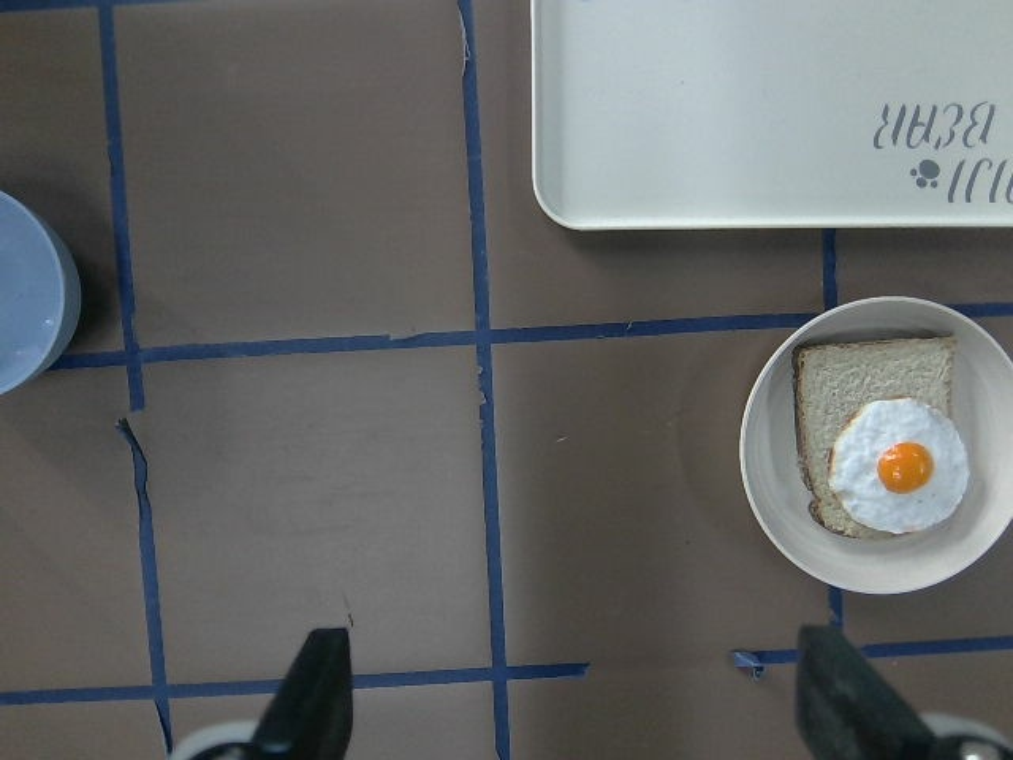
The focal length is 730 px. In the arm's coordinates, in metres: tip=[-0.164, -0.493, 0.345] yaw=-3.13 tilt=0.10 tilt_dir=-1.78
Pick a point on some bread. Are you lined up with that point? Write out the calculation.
Bread: pixel (839, 376)
Going straight down, the gripper lands at: (523, 456)
Offset right in the picture ≈ 0.211 m
Offset up in the picture ≈ 0.052 m
Picture right, in the arm's axes = (cos(yaw), sin(yaw)) = (cos(-3.13), sin(-3.13)) = (-1.000, -0.012)
Picture up, in the arm's axes = (-sin(yaw), cos(yaw)) = (0.012, -1.000)
Move = offset right * picture right + offset up * picture up = 0.211 * (-1.000, -0.012) + 0.052 * (0.012, -1.000) = (-0.210, -0.055) m
Goal = tip + move = (-0.164, -0.493) + (-0.210, -0.055) = (-0.374, -0.548) m
Distance to move = sqrt((-0.210)^2 + (-0.055)^2) = 0.217 m
Lined up (within 0.02 m)? 0.217 >= 0.02, so no
